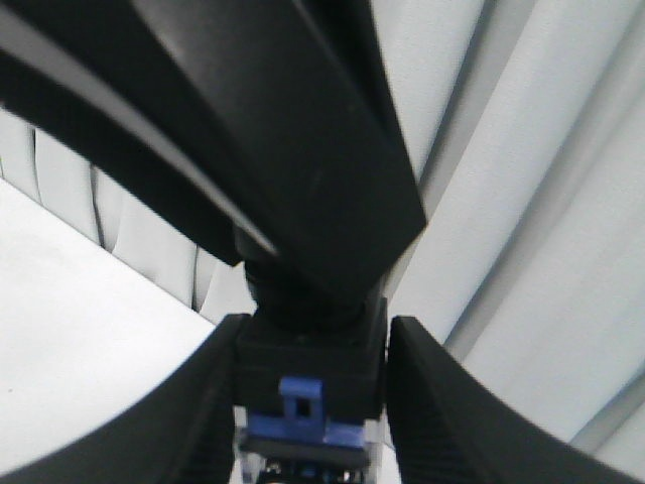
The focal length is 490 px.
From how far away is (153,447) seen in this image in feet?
0.21

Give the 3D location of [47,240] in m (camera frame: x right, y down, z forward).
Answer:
(-0.327, 0.012, 0.605)

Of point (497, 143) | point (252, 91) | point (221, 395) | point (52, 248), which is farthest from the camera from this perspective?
point (52, 248)

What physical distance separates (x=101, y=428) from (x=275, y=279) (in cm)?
3.6

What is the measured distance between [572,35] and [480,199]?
0.13m

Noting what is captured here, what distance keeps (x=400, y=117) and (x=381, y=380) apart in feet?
1.09

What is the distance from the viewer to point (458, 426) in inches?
2.78

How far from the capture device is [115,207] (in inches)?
25.58

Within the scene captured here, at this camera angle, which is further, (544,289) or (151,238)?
(151,238)

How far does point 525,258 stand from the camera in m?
0.40

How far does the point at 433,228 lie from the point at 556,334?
12.6 centimetres

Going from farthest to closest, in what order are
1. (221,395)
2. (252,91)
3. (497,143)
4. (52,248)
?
(52,248) > (497,143) > (221,395) > (252,91)

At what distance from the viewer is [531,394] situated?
427 mm

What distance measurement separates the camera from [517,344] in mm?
415

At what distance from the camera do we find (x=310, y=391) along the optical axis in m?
0.09

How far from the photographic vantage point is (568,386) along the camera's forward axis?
41.1cm

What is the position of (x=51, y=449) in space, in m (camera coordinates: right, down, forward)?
(-0.212, 0.174, 0.398)

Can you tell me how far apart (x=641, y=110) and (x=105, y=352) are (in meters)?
0.50

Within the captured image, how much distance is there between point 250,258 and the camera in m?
0.09

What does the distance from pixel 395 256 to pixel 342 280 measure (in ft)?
0.04

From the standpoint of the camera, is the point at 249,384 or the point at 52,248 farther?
the point at 52,248

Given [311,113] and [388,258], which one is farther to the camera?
[388,258]

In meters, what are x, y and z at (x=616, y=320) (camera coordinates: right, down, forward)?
(0.222, 0.067, 0.374)
